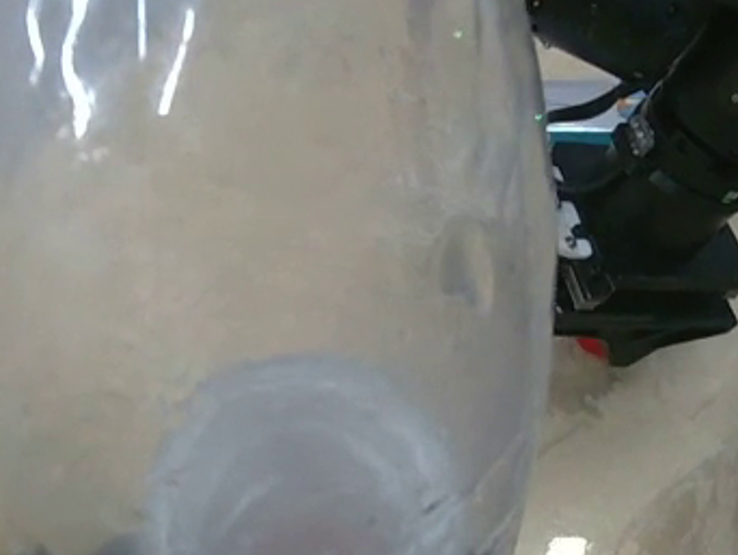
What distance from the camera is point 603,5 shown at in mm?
288

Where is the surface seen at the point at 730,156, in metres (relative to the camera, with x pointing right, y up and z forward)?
(0.130, 0.043, 0.310)

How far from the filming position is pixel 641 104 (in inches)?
13.45

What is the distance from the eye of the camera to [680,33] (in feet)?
0.944

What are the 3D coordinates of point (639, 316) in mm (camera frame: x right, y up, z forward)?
(115, -17, 360)

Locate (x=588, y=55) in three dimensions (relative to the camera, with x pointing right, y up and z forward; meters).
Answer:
(0.077, 0.077, 0.305)

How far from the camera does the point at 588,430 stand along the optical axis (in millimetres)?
433

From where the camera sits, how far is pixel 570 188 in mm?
365

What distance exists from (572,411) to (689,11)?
8.73 inches

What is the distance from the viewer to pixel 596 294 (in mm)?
341

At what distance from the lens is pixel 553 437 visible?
0.433 meters

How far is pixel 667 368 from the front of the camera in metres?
0.448

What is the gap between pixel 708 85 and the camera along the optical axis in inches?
11.83
